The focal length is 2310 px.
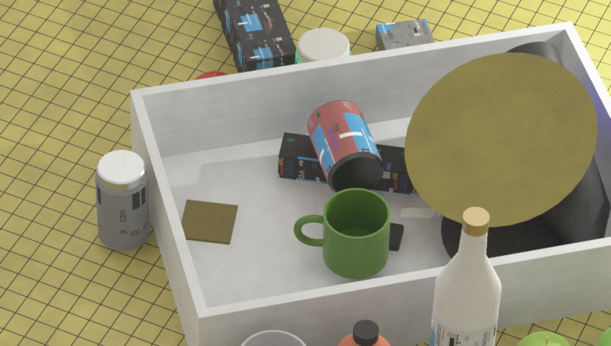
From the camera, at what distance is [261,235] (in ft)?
9.676

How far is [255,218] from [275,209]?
30mm

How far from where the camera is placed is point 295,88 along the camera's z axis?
3018mm

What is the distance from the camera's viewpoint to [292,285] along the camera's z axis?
289.0 centimetres

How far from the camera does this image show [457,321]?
2.638 meters

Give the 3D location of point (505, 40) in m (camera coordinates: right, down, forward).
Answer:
(0.265, -0.175, 3.057)

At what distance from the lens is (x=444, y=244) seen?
2919 mm

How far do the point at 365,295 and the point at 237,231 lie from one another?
10.84 inches

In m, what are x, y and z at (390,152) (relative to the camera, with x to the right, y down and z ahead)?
(0.110, -0.027, 3.005)

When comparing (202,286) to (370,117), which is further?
(370,117)

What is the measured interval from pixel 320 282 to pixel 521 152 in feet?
0.983

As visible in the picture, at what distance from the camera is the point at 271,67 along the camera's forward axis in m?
3.107

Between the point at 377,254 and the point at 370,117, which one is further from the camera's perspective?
the point at 370,117

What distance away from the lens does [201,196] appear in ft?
9.828

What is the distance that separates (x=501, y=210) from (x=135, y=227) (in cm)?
45.9

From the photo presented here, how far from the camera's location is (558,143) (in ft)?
9.482

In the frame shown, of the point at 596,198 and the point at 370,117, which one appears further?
the point at 370,117
